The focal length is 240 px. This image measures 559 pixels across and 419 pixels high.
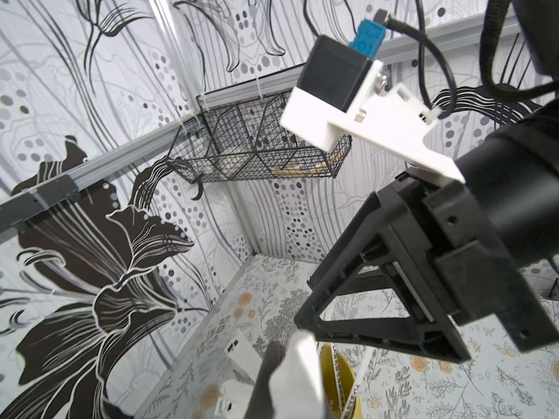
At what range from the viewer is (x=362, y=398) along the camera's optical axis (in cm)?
40.6

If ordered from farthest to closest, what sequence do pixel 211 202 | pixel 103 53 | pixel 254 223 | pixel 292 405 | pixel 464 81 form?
1. pixel 254 223
2. pixel 211 202
3. pixel 103 53
4. pixel 464 81
5. pixel 292 405

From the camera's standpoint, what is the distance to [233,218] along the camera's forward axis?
0.752 meters

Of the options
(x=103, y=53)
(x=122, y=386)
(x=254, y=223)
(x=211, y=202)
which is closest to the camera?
(x=103, y=53)

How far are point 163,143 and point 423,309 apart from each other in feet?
1.769

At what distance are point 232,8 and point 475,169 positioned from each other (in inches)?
20.91

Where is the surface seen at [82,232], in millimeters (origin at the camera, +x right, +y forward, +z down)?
(-342, 432, 37)

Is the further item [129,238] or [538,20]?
[129,238]

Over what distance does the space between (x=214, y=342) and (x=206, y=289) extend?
0.138 m

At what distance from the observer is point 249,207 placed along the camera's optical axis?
75.3cm

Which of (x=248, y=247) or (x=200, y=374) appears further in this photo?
(x=248, y=247)

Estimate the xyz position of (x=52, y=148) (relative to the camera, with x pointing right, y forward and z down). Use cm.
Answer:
(-35.6, 39.2, -9.0)

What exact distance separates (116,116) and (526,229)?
1.886 ft

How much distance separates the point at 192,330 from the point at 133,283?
20.6cm

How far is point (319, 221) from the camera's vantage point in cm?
66.7

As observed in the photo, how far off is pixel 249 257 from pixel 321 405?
755 millimetres

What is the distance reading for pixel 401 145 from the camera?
113 mm

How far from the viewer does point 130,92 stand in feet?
1.594

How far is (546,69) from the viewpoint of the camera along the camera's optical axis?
0.098 metres

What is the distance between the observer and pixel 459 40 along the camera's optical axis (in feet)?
1.109

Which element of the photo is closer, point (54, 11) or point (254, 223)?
point (54, 11)

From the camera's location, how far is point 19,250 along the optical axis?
0.367 m

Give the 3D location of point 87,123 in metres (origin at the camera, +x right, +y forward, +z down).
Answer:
(-0.330, 0.429, -0.138)
